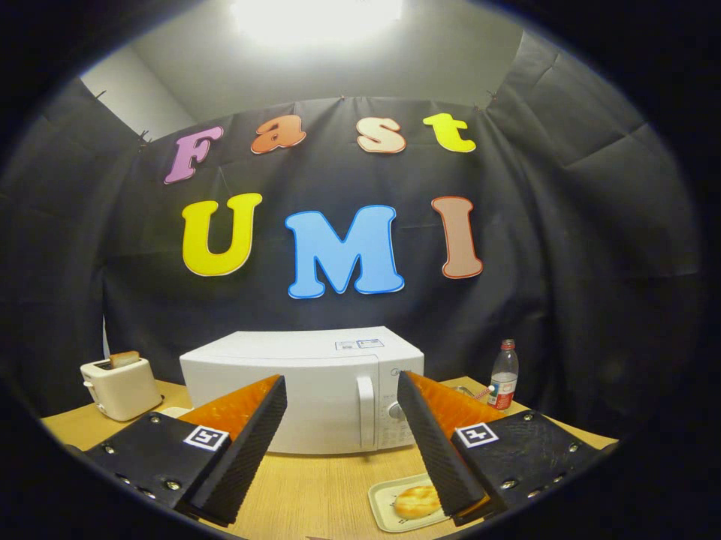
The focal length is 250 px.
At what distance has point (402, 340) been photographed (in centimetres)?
44.1

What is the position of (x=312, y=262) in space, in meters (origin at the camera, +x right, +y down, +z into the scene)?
(-0.140, -0.024, 0.705)

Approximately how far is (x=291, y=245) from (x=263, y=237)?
0.097 metres

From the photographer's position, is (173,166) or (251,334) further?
(173,166)

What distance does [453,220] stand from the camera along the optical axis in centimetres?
74.2

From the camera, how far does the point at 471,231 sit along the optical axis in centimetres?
74.0

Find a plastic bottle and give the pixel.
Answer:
(505, 376)

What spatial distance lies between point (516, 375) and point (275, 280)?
2.255 feet

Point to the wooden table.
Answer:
(313,491)

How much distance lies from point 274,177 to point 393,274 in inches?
21.64

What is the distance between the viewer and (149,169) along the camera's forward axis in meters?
0.734

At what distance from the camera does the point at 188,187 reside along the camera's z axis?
733 mm

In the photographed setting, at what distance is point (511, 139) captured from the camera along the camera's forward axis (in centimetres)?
77.3

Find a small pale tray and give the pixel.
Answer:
(385, 505)

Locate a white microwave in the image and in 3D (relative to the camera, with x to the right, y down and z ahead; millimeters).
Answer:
[305, 390], at (-79, 203, 315)

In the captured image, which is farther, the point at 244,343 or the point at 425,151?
the point at 425,151

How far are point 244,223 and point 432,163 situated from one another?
694 millimetres

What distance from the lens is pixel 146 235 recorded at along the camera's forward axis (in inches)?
26.46

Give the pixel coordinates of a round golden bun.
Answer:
(416, 501)

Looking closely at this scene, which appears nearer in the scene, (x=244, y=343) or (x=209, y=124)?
(x=244, y=343)

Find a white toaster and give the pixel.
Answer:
(120, 385)

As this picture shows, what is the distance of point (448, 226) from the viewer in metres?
0.738

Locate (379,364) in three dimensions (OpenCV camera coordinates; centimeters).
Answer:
(3.0, 15.7, 33.2)
